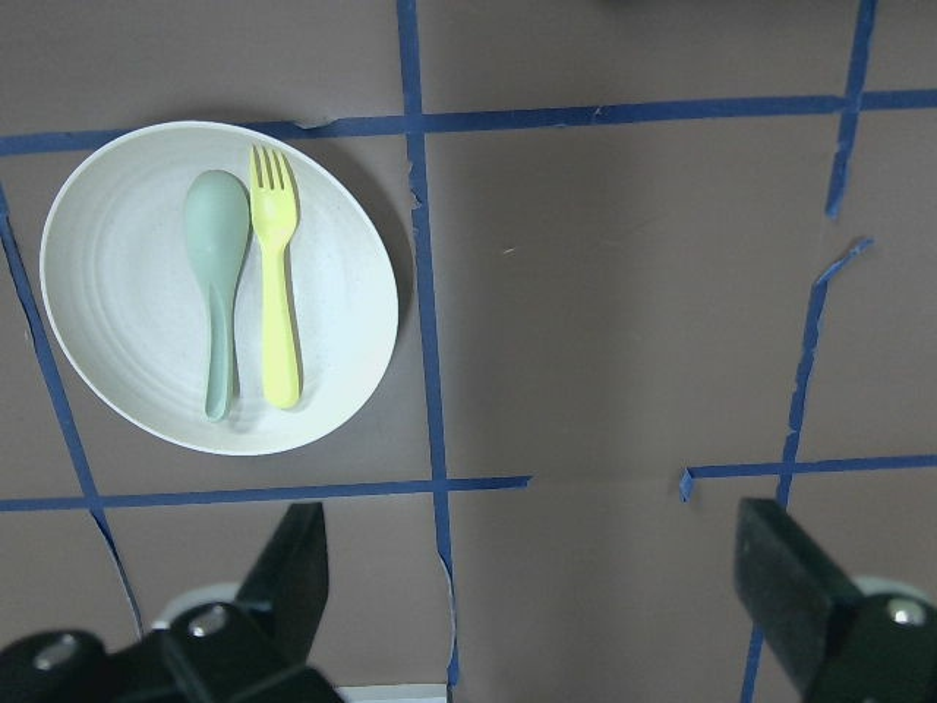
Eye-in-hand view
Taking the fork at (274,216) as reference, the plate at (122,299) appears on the left side in the photo.
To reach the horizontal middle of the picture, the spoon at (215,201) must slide right.
